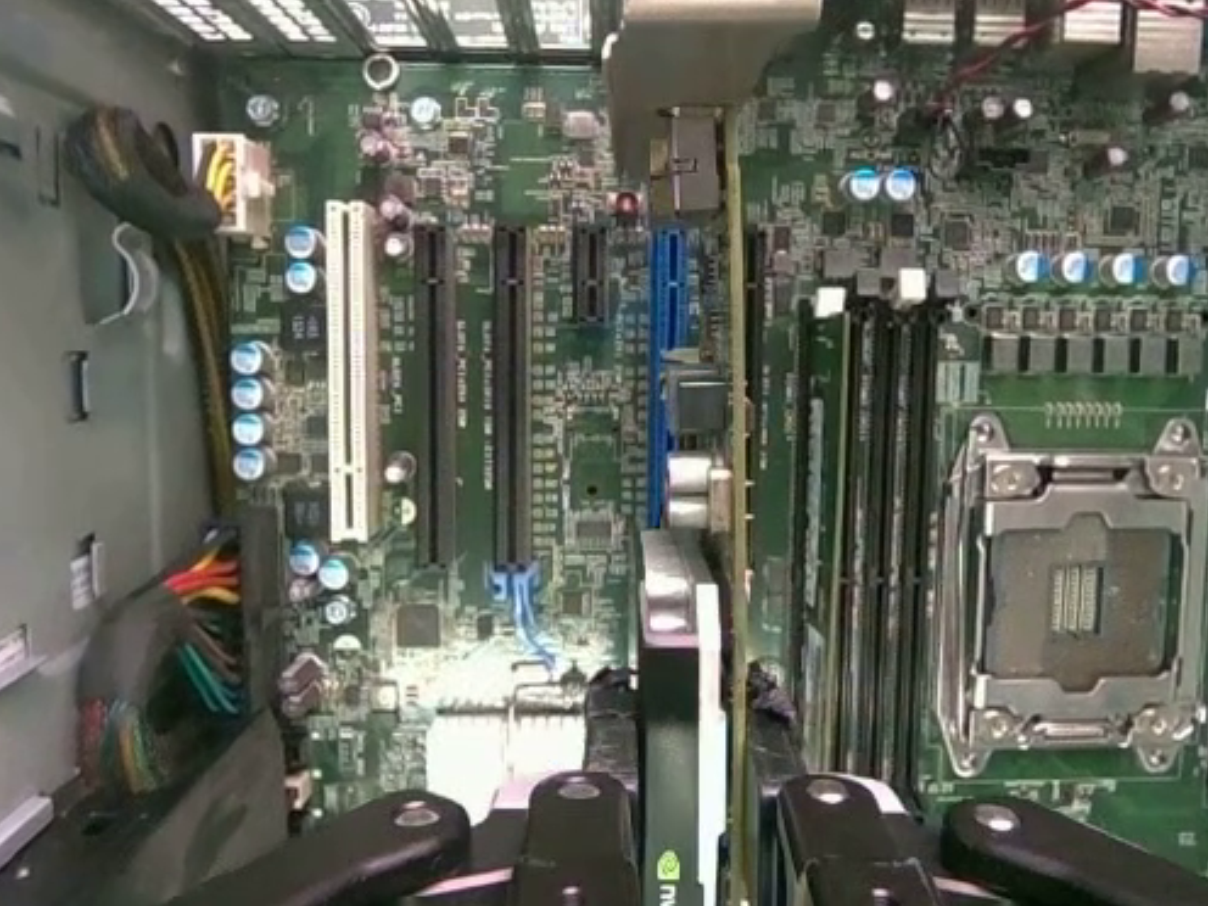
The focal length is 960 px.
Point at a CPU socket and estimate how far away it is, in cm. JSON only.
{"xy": [1075, 554], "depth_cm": 26.5}
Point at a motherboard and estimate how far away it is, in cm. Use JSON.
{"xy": [1065, 312], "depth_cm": 26.0}
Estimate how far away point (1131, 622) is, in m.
0.268
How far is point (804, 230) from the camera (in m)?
0.256
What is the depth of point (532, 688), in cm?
26.3
